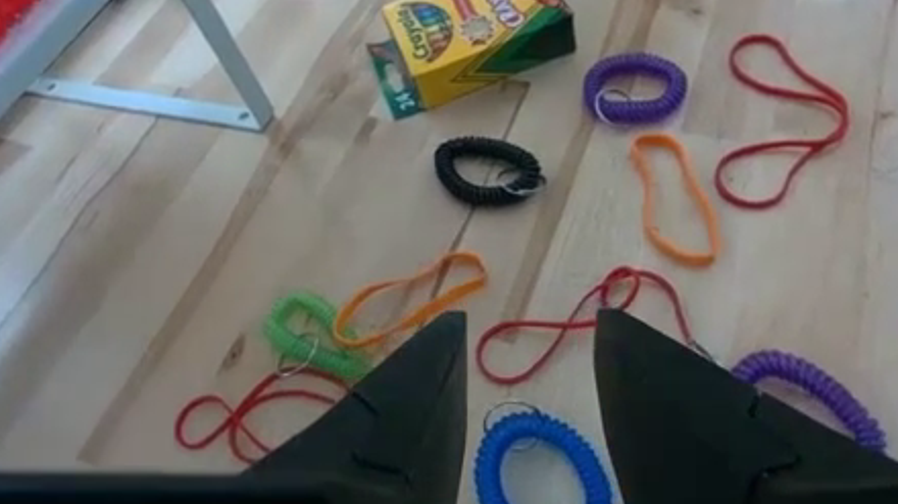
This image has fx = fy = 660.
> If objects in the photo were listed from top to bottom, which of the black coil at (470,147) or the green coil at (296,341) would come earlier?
the black coil
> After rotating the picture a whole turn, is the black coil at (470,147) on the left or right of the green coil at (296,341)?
right
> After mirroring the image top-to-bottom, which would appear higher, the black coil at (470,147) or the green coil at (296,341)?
the green coil
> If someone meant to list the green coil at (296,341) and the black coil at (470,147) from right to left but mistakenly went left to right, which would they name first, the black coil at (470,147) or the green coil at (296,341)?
the green coil
